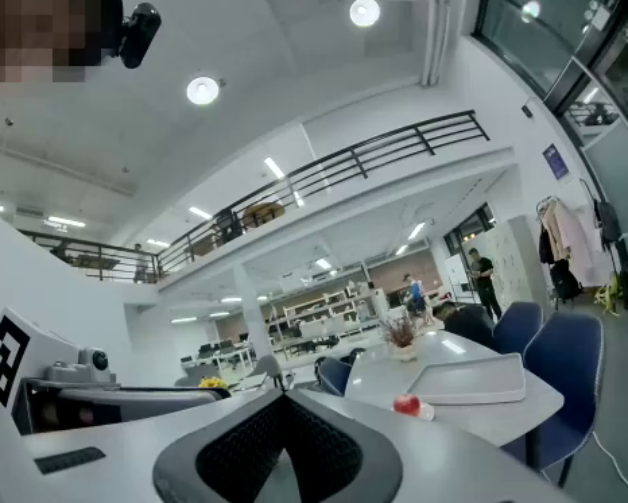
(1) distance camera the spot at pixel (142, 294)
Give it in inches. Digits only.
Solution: 134.8
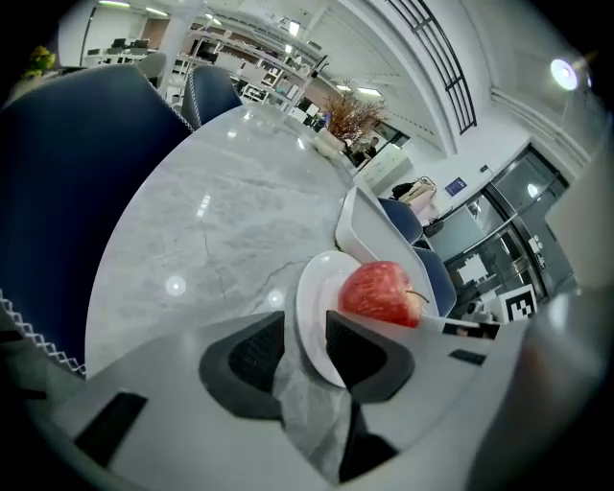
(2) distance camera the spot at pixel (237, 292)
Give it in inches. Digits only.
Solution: 4.1
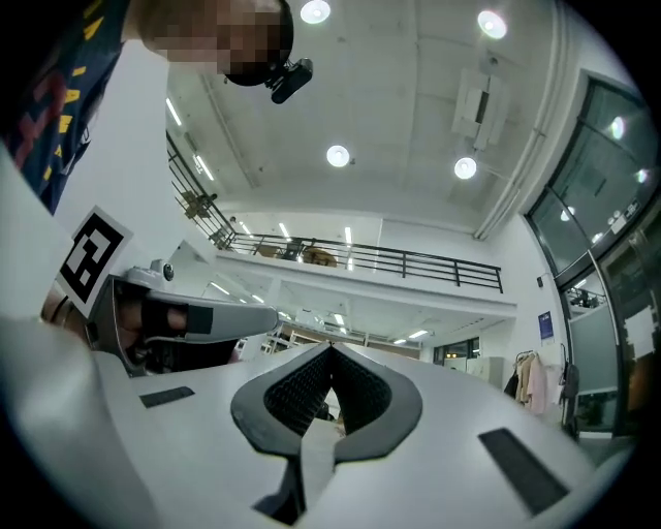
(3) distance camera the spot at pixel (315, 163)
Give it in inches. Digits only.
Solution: 165.3
